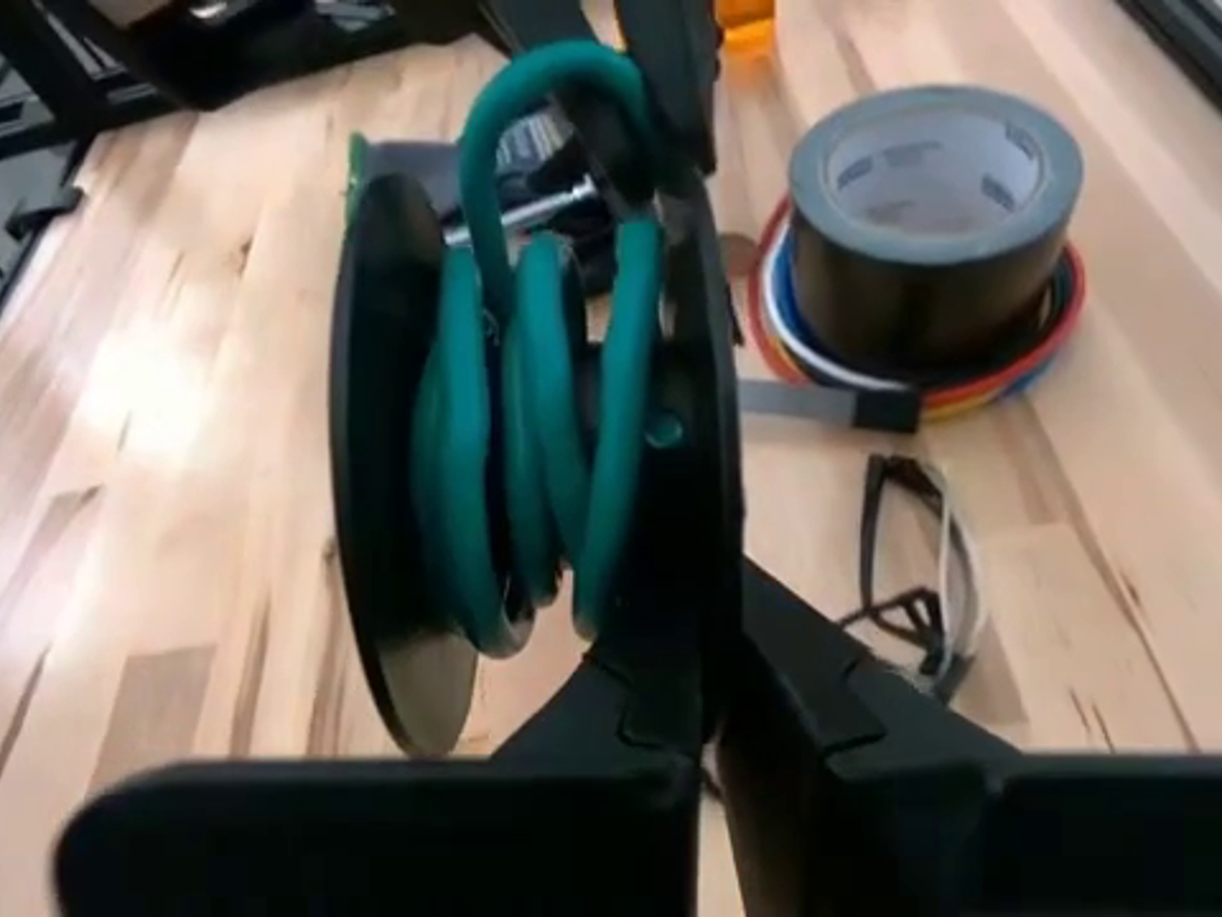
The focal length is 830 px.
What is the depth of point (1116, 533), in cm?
29.1
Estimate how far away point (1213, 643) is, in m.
0.262
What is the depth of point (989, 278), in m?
0.294
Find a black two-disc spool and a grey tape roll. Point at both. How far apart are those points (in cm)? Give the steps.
Black two-disc spool: at (418, 658), depth ≈ 9.8 cm
Grey tape roll: at (938, 169), depth ≈ 35.4 cm
Difference in the image plane ≈ 22.0 cm
Depth difference = 35.4 − 9.8 = 25.6 cm
Total distance = √(difference in the image plane² + depth difference²) = √(22.0² + 25.6²) = 33.8 cm
